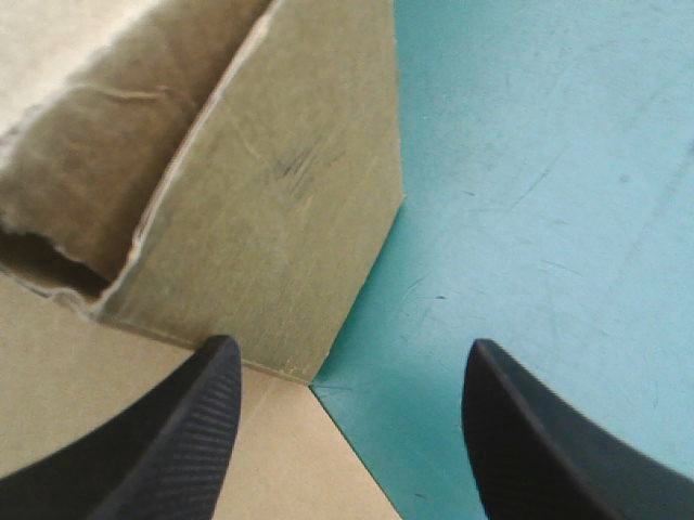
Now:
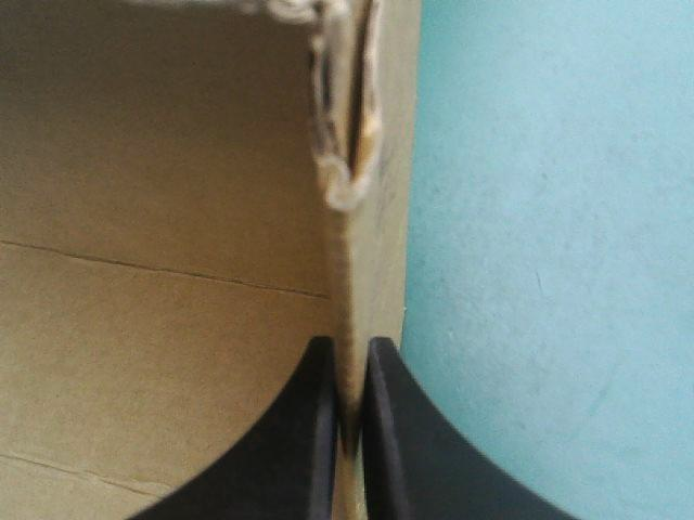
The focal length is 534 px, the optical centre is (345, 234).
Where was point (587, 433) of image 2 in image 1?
[525, 194]
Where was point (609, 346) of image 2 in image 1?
[561, 128]
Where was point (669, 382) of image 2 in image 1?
[604, 161]
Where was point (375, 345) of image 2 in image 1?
on the gripper
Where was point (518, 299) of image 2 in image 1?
[491, 86]
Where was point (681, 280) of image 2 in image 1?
[635, 81]
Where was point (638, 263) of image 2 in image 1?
[601, 65]
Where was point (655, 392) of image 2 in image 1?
[590, 167]
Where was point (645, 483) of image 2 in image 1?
[566, 234]
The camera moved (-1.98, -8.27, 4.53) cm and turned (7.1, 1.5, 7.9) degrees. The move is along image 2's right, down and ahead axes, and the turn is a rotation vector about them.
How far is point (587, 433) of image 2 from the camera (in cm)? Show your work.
Same point in image 1: (525, 194)
Lens distortion: small
Without the rotation = (525, 194) rotated by (-7.1, -1.5, -7.9) degrees = (506, 237)
Shift in y = 237 - 433 = -196 px
Pixels from centre = 237 - 234 = 3 px
Depth = (focal length * move down - pixels from centre * move ahead) / shift = (534 * (-8.27) - 3 * 4.53) / (-196) = (-4416.18 - 13.59) / (-196) = -4429.77 / (-196) = 22.6 cm
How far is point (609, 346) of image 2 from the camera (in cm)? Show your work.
Same point in image 1: (561, 128)
Lens distortion: small
Without the rotation = (561, 128) rotated by (-7.1, -1.5, -7.9) degrees = (529, 169)
Shift in y = 169 - 346 = -177 px
Pixels from centre = 169 - 234 = -65 px
Depth = (focal length * move down - pixels from centre * move ahead) / shift = (534 * (-8.27) - (-65) * 4.53) / (-177) = (-4416.18 - (-294.45)) / (-177) = -4121.73 / (-177) = 23.3 cm
